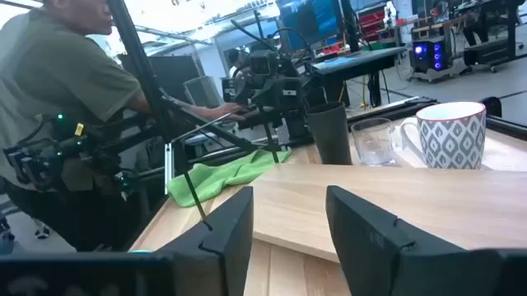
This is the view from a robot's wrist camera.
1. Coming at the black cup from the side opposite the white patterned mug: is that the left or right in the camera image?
left
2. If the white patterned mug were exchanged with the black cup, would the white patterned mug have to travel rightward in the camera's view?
no
